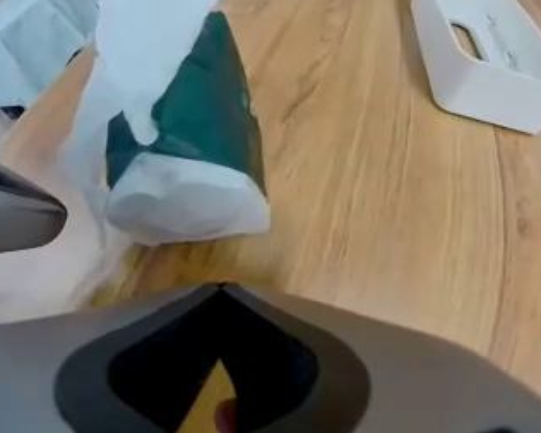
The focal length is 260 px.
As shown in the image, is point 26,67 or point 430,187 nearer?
point 430,187

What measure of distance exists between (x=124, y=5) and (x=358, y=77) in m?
0.21

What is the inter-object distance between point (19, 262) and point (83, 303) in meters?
0.09

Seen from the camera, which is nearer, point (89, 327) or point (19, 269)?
point (89, 327)

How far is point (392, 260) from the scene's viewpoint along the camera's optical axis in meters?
0.16

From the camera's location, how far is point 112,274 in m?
0.17

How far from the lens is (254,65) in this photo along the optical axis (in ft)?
0.77

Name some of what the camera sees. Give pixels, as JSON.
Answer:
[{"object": "holder", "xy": [487, 43]}, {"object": "pack", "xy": [194, 129]}]

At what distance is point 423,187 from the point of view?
179mm

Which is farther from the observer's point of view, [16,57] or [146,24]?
[16,57]

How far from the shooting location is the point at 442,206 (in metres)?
0.17

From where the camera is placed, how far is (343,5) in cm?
26.9

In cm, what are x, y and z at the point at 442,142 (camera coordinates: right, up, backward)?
(14.2, 5.3, -19.0)

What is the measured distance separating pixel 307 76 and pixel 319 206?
132mm

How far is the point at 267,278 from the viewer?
6.44 inches

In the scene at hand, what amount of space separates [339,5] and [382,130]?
21.6 centimetres

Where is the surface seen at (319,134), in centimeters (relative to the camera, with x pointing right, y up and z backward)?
(4.0, 6.4, -19.9)

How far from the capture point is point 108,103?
90 mm
